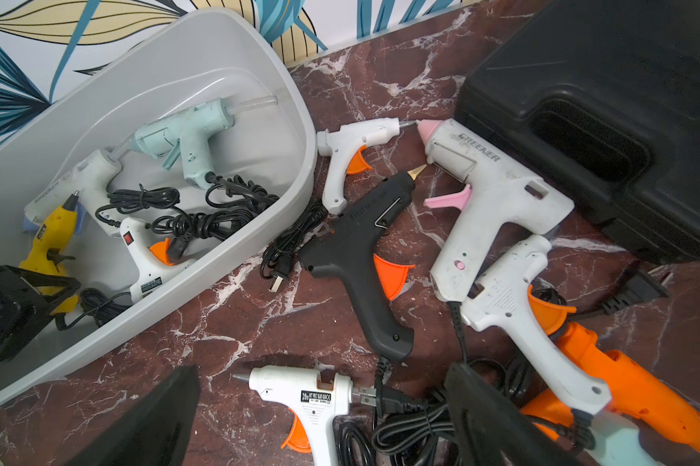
If the arm must grab whichever item is horizontally nearer the left edge of the image, which does it take, the small white glue gun near (308,399) or the orange gun near (619,383)? the small white glue gun
Which sideways nudge to the orange gun near (619,383) is the risky one with the small white glue gun near (308,399) nearby, left or right from the camera's view? left
